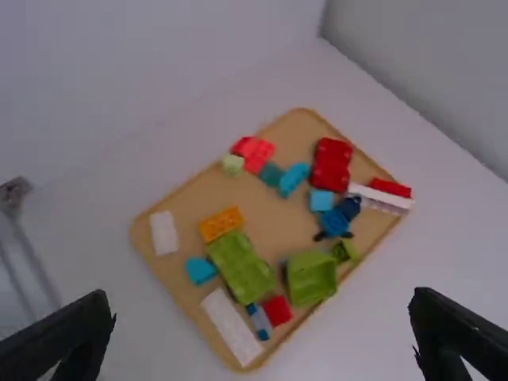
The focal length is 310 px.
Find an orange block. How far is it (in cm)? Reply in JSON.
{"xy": [220, 225], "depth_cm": 44.3}
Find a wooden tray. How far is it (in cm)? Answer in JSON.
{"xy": [270, 217], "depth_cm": 47.8}
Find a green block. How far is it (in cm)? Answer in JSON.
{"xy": [240, 263], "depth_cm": 42.0}
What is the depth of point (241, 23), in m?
0.523
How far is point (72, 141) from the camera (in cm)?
46.4
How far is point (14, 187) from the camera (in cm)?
45.2
